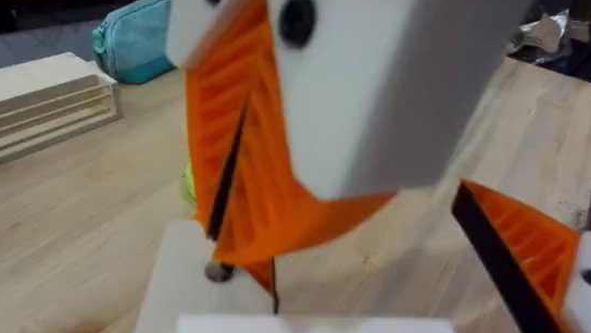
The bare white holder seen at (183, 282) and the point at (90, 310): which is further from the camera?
Farther: the point at (90, 310)
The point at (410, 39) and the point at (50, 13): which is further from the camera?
Farther: the point at (50, 13)
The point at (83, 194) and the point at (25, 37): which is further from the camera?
Farther: the point at (25, 37)
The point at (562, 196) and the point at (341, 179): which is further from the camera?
Farther: the point at (562, 196)
